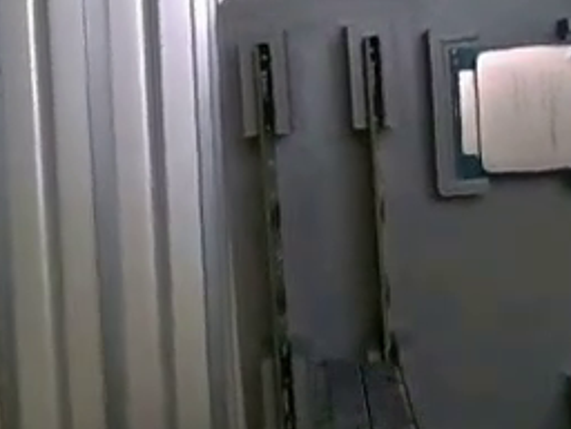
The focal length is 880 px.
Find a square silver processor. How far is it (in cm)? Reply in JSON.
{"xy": [534, 88], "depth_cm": 29.6}
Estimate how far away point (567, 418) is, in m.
0.315
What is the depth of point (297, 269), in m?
0.314
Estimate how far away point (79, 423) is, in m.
0.325
